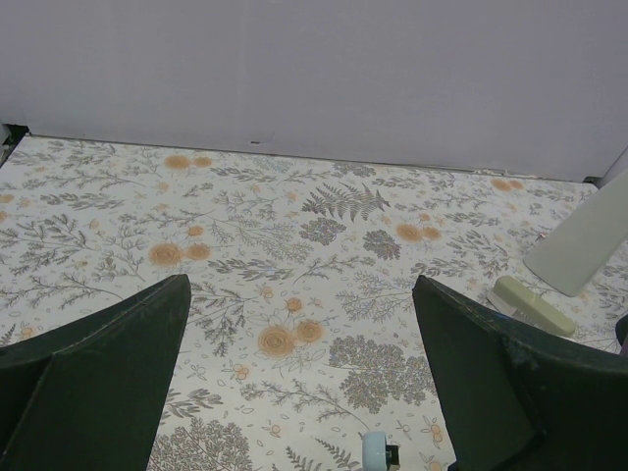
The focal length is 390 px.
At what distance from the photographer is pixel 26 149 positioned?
580 millimetres

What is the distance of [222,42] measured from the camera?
1.889ft

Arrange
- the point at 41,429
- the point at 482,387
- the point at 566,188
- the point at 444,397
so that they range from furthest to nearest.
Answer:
1. the point at 566,188
2. the point at 444,397
3. the point at 482,387
4. the point at 41,429

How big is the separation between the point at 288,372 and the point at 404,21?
53.6 centimetres

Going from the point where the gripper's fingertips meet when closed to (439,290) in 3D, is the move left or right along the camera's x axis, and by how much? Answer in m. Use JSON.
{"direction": "right", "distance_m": 0.045}

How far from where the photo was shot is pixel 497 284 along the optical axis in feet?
1.674

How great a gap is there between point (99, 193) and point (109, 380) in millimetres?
525

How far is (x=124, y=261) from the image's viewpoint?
0.466m

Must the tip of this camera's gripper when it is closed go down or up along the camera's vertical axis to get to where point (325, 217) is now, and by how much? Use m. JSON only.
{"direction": "up", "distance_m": 0.051}

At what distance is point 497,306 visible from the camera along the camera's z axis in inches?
20.45

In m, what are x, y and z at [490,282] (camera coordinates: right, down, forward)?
(0.267, 0.062, 0.555)

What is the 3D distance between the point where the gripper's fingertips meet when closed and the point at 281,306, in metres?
0.320

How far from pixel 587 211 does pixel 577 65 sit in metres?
0.325

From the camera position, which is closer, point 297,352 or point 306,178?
point 297,352

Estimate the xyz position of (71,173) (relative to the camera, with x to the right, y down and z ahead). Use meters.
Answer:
(-0.347, -0.097, 0.562)

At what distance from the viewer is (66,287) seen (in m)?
0.428

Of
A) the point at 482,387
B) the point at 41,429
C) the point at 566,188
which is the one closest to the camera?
the point at 41,429

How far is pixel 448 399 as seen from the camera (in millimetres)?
117

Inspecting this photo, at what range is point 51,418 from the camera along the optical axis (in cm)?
6.9

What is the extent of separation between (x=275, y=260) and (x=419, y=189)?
327mm

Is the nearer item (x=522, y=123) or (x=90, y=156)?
(x=90, y=156)

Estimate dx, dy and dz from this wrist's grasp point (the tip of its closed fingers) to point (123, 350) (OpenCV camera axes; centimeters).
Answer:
(-4.5, 1.0, -5.4)

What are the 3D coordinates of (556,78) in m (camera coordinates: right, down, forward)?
(0.451, -0.288, 0.685)

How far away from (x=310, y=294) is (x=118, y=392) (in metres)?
0.393

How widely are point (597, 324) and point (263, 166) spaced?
1.817 ft

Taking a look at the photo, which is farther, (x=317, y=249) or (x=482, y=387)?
(x=317, y=249)

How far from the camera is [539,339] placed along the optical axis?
8.7 cm
